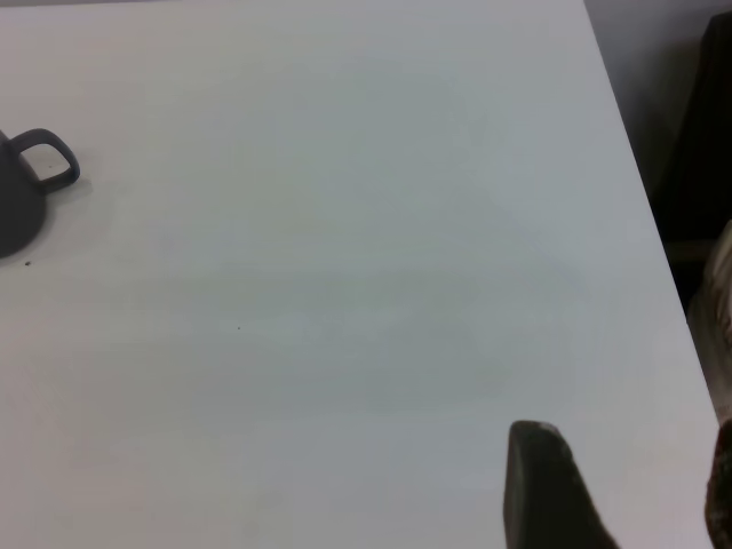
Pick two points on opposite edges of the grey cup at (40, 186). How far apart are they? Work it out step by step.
True size ~ 8.4 cm
Opposite edges: (40, 128), (40, 232)
Apparent size = 232 - 128 = 104 px
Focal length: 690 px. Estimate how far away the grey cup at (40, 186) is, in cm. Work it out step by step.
Distance from the camera = focal length * true size / apparent size = 690 * 8.4 / 104 = 55.7 cm
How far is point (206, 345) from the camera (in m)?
0.519
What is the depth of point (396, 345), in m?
0.515
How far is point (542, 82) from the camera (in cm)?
65.1
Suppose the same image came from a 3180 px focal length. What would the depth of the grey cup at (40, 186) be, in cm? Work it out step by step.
Distance from the camera = focal length * true size / apparent size = 3180 * 8.4 / 104 = 256.8 cm
